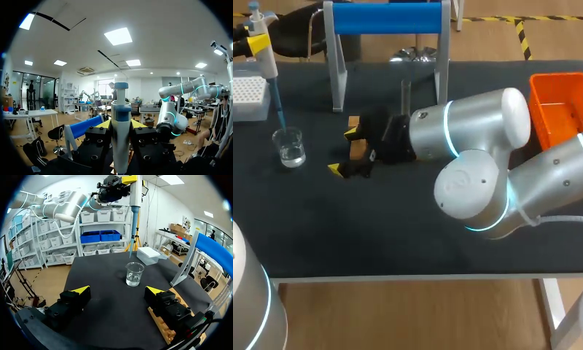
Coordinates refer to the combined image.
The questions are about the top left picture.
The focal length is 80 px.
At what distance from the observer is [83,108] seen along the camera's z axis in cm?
481.2

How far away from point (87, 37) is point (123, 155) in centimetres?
229.7

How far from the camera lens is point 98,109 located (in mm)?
2168

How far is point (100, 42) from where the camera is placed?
6.210 ft

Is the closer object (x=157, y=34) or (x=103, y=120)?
(x=103, y=120)

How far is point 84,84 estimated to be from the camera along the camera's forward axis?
5.34 m

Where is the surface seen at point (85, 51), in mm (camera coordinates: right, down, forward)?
(-1202, -1394, 2235)

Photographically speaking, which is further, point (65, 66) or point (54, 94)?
point (54, 94)

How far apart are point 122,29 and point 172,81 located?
5156 mm

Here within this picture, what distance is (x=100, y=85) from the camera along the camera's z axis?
6.28 metres

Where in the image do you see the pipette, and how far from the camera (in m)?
(121,138), 0.084 m

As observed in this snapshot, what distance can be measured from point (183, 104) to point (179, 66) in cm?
220.6

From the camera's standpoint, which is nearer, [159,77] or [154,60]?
[154,60]

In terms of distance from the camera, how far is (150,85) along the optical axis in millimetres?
5158

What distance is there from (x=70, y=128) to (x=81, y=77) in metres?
5.70

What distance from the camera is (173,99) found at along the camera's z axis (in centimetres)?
447.4

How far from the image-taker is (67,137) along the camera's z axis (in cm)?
24.1

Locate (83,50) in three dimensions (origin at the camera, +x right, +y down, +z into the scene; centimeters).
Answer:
(-123.5, -139.8, 214.4)
